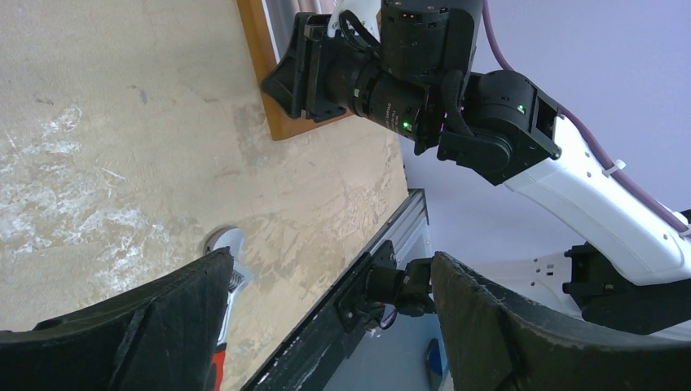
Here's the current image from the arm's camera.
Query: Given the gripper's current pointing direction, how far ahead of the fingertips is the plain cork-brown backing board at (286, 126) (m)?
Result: About 0.281 m along the axis.
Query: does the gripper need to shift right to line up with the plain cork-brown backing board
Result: no
